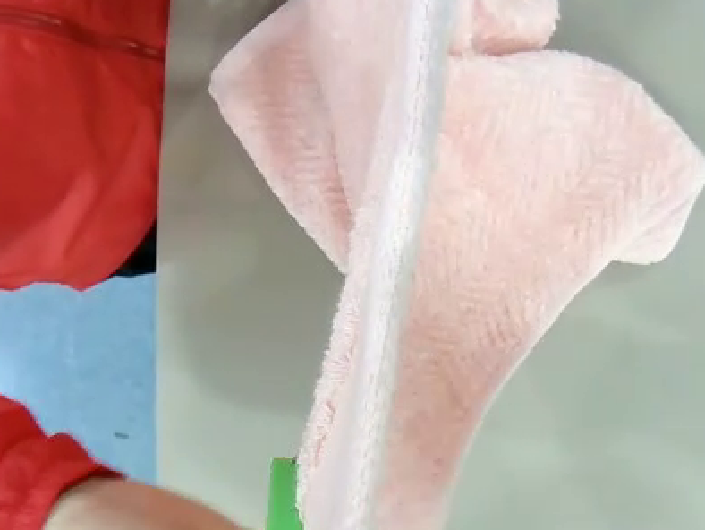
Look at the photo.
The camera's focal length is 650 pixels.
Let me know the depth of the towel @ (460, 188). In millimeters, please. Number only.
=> 385
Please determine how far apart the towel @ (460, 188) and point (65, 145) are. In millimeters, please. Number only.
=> 280
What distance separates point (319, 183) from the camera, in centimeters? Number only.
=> 50.2
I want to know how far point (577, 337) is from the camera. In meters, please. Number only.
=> 0.460
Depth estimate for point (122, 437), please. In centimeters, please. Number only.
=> 164.4
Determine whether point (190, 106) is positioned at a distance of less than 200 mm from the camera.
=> no
